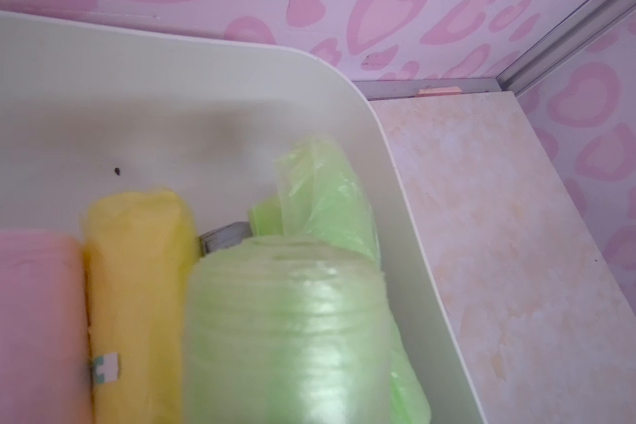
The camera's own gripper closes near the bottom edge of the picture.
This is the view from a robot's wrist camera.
[request] does the light green roll at (x=291, y=420) fall within 110 mm of gripper tips
1. No 2. Yes
[reply] 2
